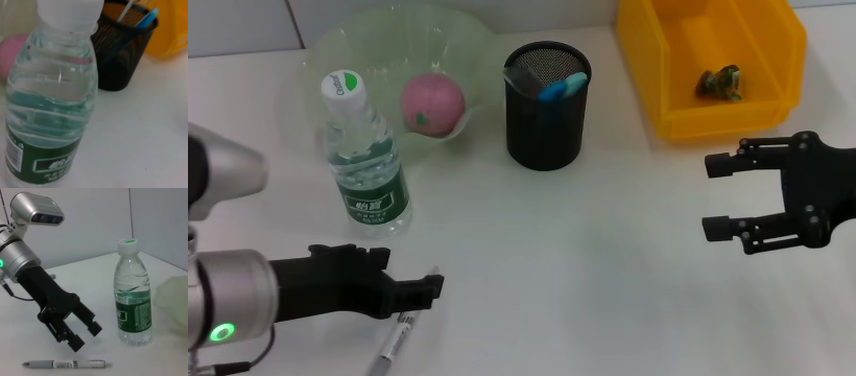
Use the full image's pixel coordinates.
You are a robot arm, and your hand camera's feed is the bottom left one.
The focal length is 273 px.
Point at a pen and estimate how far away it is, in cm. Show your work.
Location: (67, 364)
Opposite edges: (21, 364), (112, 364)
Size in the image = 112 - 21 = 91 px
Physical size: about 14.9 cm
Distance = focal length * physical size / size in the image = 273 * 14.9 / 91 = 44.7 cm
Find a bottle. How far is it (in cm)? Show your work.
Location: (132, 297)
Opposite edges: (127, 239), (137, 344)
Size in the image = sqrt((137 - 127)^2 + (344 - 239)^2) = 105 px
Physical size: about 17.9 cm
Distance = focal length * physical size / size in the image = 273 * 17.9 / 105 = 46.5 cm
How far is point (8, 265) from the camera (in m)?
0.419
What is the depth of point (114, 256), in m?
0.920
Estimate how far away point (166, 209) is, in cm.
74.8
